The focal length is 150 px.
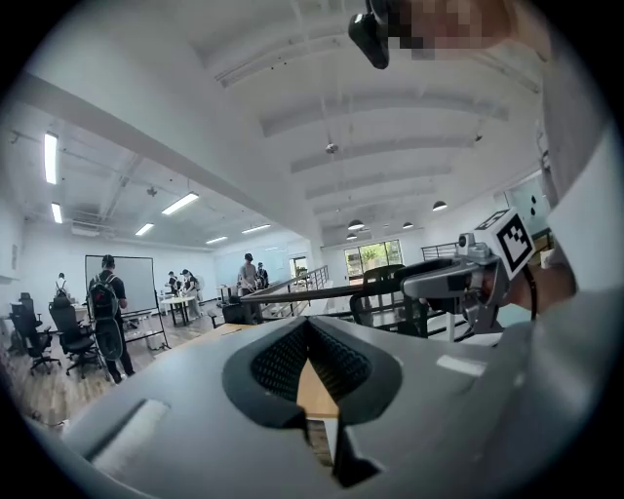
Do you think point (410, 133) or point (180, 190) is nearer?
point (410, 133)

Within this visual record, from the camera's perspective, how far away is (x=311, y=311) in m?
3.587

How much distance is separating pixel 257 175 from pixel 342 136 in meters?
2.270

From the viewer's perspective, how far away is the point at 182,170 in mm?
936

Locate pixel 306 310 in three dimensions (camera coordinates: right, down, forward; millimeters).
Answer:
(-68, 1578, 3521)

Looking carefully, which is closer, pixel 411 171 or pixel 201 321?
pixel 201 321

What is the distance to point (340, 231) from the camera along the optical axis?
7187 millimetres

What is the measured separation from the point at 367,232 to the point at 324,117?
564.8 cm

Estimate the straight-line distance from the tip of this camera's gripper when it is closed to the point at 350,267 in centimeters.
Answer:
699.7

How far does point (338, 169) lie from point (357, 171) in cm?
65.7

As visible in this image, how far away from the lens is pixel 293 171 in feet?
12.100

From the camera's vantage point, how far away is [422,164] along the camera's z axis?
3.887 m

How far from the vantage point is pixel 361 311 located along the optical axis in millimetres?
932

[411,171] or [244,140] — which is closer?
[244,140]

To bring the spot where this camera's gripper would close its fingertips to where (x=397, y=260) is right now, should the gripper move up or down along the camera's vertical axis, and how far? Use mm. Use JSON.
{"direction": "down", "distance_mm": 578}

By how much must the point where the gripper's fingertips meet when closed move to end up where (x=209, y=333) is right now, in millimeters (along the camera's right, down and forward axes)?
(-916, 730, 960)

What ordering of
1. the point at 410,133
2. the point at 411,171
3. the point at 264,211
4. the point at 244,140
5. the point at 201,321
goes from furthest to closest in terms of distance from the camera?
the point at 411,171 → the point at 201,321 → the point at 410,133 → the point at 264,211 → the point at 244,140

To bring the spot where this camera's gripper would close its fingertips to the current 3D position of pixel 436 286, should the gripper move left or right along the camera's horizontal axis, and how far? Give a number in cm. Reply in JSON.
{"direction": "right", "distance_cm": 13.9}

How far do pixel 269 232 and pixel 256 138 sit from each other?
190.61 inches

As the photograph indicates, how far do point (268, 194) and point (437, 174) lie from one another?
6.255 meters

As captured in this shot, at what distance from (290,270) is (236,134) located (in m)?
5.267

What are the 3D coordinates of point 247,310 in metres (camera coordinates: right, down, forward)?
(-0.675, 0.683, 1.458)

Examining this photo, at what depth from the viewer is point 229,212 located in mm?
5510

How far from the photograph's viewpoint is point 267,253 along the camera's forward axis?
253.47 inches

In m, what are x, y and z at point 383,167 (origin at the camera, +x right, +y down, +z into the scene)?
(2.365, -2.573, 4.051)

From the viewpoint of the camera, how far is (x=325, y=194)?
16.578 feet

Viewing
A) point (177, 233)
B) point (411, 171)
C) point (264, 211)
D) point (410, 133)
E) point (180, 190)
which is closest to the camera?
point (264, 211)
